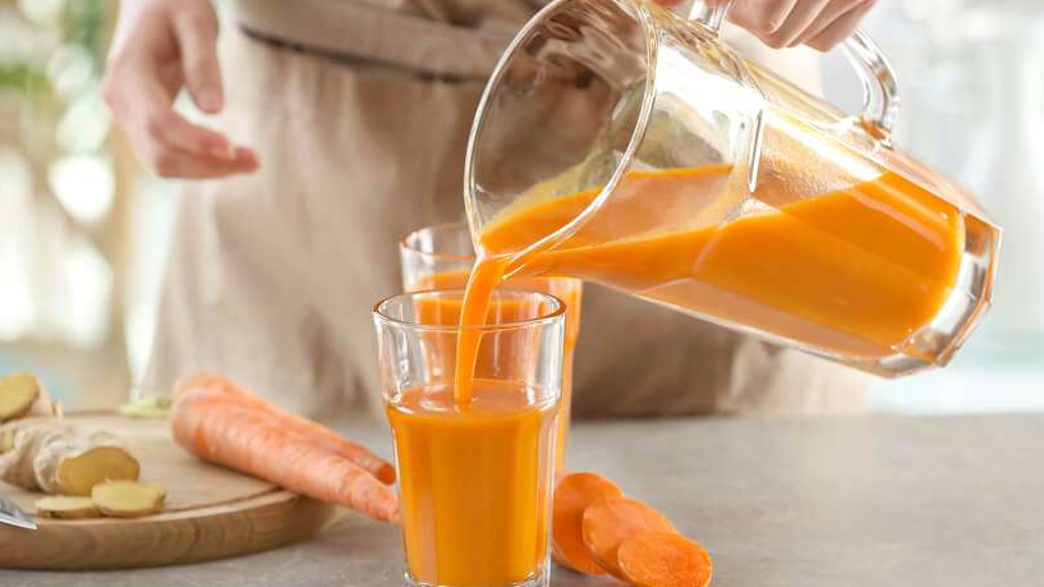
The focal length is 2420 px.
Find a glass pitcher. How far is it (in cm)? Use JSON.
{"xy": [721, 186], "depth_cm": 94.3}
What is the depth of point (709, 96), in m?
0.938
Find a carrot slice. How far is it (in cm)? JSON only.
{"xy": [574, 517], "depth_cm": 99.9}
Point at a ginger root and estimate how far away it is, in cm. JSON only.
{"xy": [59, 457], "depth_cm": 105.6}
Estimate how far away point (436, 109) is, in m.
1.284
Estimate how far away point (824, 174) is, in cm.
96.9
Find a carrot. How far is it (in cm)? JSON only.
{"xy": [274, 454], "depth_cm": 106.8}
